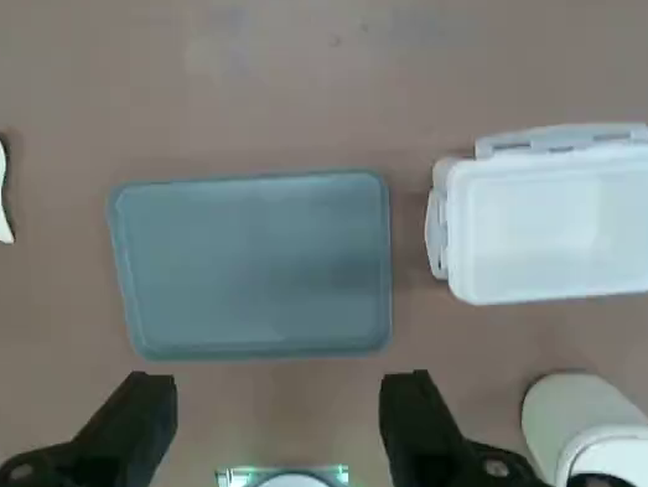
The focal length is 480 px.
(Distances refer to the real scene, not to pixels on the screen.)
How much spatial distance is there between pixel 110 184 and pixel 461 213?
0.423 metres

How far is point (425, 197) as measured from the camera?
1.963 ft

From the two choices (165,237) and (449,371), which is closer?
(165,237)

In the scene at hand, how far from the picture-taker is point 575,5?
21.01 inches

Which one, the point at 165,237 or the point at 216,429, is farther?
the point at 216,429

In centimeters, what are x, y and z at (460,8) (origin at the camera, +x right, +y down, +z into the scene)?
(15.4, -26.6, 53.4)

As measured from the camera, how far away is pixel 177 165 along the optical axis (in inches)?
23.06

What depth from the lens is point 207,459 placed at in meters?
0.712

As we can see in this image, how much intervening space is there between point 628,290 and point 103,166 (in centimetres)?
61.7

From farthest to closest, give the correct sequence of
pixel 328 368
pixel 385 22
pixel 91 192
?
pixel 328 368, pixel 91 192, pixel 385 22

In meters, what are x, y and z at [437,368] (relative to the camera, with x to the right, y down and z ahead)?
(0.157, 0.173, 0.669)

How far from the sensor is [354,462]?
28.11 inches

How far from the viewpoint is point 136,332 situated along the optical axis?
0.649m

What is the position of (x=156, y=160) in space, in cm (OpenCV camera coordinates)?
(-20.7, -10.3, 58.4)

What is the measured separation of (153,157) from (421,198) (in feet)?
1.104

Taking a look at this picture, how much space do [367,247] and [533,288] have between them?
7.81 inches

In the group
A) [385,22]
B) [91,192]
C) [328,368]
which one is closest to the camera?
[385,22]

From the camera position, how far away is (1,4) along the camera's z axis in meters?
0.532

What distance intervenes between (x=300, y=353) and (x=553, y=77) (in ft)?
1.529

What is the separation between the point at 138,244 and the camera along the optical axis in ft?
2.003

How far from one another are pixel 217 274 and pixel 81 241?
0.183 m

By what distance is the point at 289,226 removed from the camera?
603 mm

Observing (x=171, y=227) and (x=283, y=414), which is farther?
(x=283, y=414)
